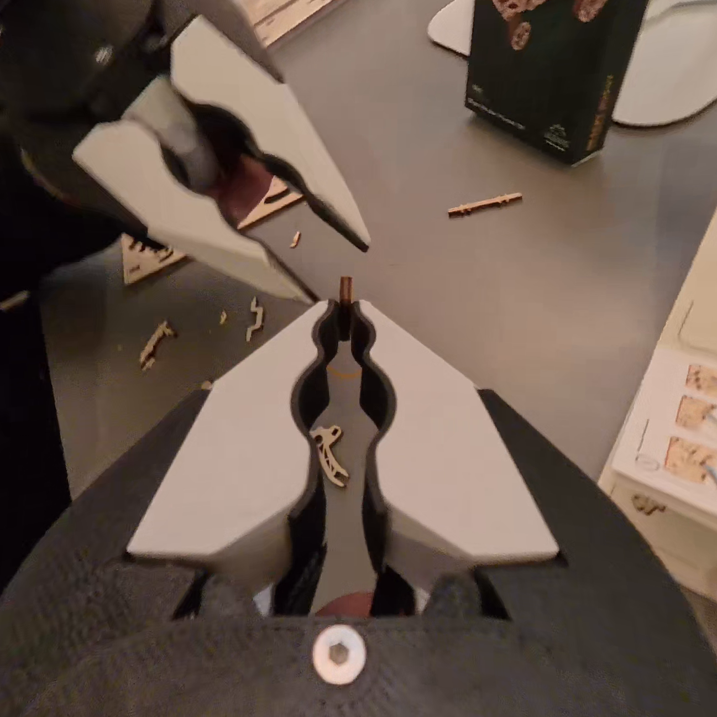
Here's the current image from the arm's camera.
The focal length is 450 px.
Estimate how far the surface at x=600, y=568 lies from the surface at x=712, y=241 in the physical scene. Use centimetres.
That's roughly 18.0 centimetres.
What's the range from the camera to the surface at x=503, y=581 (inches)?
About 2.4 inches from the camera.
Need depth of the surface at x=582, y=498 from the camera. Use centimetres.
It's roughly 7.4 centimetres from the lens.
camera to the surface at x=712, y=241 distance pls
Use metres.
The depth is 0.184 metres.
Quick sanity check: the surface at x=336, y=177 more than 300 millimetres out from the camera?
nope
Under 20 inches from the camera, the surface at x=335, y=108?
yep
